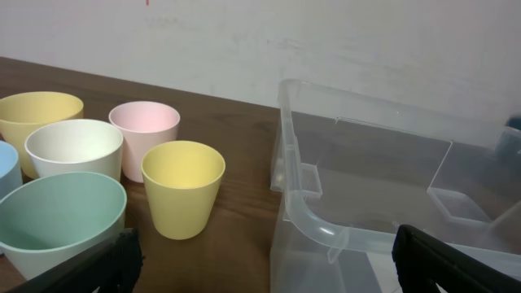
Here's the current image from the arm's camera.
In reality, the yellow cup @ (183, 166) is 6.8 centimeters wide.
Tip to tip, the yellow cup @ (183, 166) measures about 9.9 centimeters.
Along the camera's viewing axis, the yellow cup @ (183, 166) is 29.3 centimeters out.
